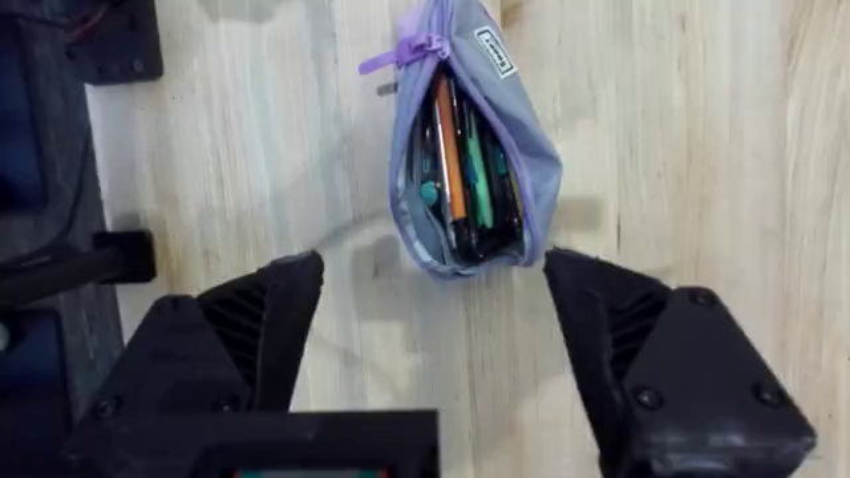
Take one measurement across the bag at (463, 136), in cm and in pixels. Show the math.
True span ≈ 10.1 cm
Edges: (391, 152), (537, 120)
Span in the image = √((537 - 391)² + (152 - 120)²) = 149 px
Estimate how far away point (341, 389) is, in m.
0.441
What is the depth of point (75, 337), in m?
1.302
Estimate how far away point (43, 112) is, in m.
1.235
